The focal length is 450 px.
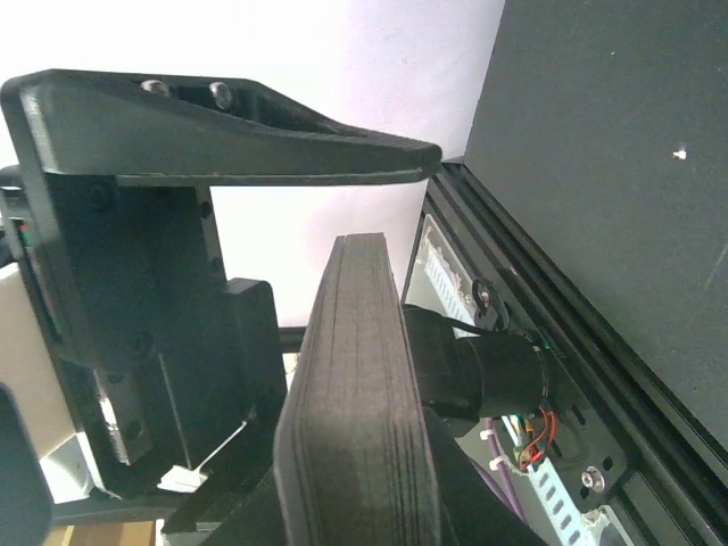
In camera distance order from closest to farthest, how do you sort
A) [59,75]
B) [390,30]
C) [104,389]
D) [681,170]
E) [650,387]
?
[59,75]
[104,389]
[681,170]
[650,387]
[390,30]

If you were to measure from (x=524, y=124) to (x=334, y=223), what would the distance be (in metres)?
0.299

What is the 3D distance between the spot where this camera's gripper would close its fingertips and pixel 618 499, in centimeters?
4.9

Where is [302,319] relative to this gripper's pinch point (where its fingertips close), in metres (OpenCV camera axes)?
(-0.094, 0.037, 0.611)

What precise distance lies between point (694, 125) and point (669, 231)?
0.183ft

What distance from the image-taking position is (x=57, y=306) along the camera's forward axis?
106 millimetres

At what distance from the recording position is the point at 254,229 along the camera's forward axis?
597mm

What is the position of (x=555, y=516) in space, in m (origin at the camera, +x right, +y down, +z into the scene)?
(0.035, 0.044, 0.079)

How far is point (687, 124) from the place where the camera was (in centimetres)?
23.3

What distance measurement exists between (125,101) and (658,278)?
0.276m

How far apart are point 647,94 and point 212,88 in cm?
25.6

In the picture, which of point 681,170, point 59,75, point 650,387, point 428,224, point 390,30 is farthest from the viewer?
point 428,224

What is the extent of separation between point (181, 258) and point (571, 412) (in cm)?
29.0

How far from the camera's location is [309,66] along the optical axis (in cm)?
48.1

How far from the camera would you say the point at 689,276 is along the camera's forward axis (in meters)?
0.233

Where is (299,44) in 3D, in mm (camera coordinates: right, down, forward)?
(-63, -242, 467)

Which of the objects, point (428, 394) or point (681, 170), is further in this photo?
point (428, 394)

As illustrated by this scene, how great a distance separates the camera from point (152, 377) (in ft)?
0.404

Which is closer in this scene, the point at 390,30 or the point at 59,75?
the point at 59,75

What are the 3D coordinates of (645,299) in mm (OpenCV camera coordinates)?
(169, 15, 261)

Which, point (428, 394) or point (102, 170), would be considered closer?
point (102, 170)

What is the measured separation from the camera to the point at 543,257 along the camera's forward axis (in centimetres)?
36.0

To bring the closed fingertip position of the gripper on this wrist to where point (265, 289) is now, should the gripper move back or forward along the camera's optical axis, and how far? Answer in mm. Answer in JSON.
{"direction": "forward", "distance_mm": 59}

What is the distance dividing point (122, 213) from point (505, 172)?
1.203ft

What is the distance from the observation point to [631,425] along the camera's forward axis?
0.874 ft

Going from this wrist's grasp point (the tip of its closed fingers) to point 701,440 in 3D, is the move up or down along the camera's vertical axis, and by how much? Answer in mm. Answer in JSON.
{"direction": "down", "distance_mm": 53}

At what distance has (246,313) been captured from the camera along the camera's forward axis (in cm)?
14.6
